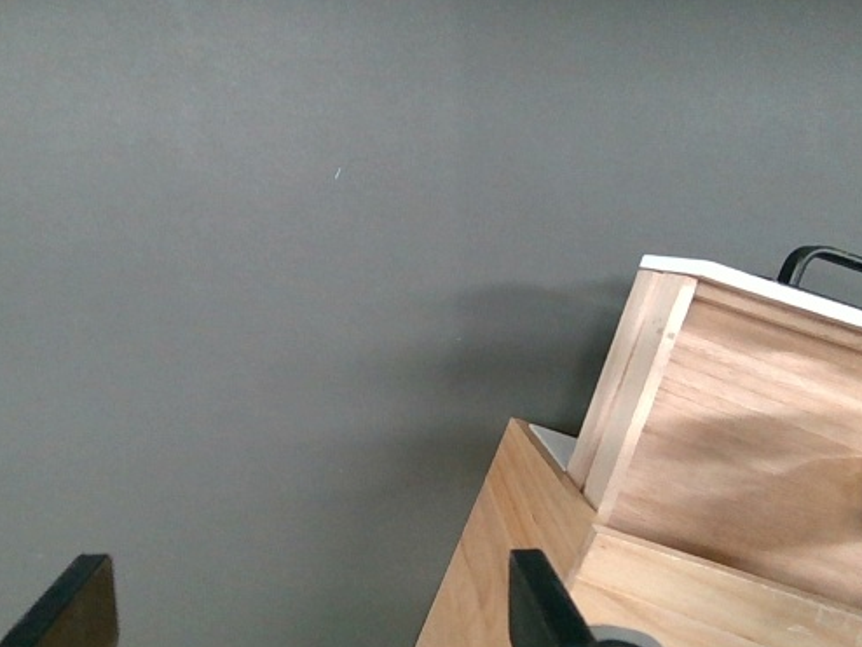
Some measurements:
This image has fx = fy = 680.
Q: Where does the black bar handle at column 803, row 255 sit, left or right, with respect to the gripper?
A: right
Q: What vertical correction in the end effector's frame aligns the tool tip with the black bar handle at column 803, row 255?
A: up by 9.2 centimeters
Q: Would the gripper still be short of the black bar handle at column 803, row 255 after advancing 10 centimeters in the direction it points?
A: yes
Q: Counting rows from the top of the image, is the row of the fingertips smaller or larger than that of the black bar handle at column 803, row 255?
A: larger
